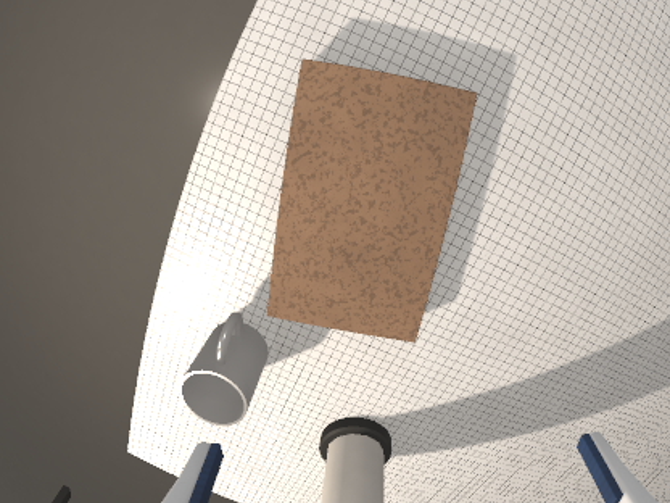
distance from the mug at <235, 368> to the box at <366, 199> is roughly 19.8 centimetres
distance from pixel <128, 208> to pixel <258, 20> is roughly 110.2 centimetres
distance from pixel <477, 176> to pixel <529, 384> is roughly 26.1 centimetres
